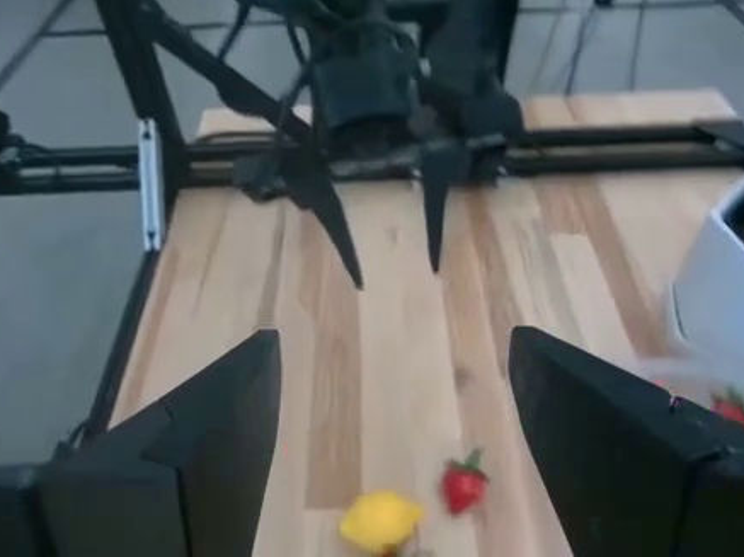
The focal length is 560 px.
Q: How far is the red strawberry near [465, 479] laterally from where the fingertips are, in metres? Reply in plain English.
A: The side offset from the fingertips to the red strawberry near [465, 479] works out to 0.083 m right.
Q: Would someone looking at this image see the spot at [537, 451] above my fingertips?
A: No.
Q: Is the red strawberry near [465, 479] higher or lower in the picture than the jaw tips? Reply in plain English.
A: In the picture, the red strawberry near [465, 479] appears lower than the jaw tips.
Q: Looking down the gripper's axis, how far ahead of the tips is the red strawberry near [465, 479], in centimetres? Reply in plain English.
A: Along the tool axis, the red strawberry near [465, 479] sits beyond the tool tip by 24.5 cm.
